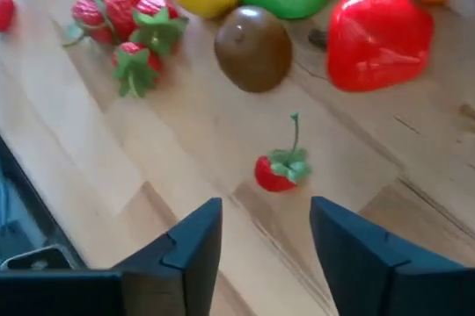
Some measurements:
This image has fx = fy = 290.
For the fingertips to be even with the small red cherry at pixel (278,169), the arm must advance 2.2 inches.
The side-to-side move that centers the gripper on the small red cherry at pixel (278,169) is 0.4 inches right.
